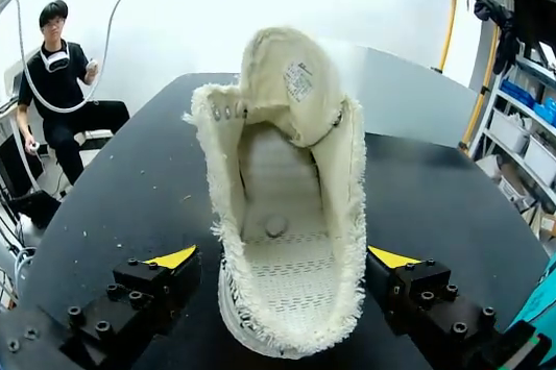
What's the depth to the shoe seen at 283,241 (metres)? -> 0.147
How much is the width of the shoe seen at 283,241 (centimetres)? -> 7.9
